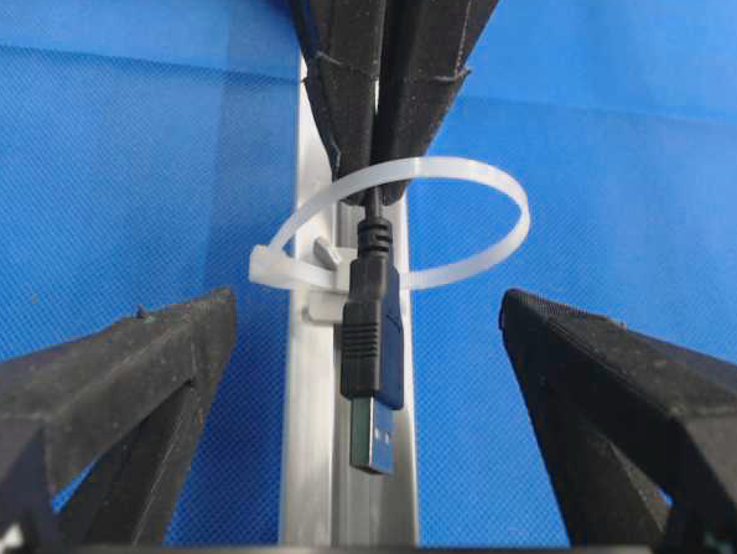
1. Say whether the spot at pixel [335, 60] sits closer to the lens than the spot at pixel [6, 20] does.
yes
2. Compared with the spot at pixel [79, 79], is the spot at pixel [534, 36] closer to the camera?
no
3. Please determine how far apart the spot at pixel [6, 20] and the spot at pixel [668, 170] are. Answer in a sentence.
The straight-line distance between the spot at pixel [6, 20] and the spot at pixel [668, 170] is 22.2 centimetres.
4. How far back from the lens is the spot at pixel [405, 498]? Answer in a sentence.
The spot at pixel [405, 498] appears at a camera distance of 17.3 centimetres.
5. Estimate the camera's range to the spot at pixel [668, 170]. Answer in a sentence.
The estimated depth of the spot at pixel [668, 170] from the camera is 26.5 centimetres.
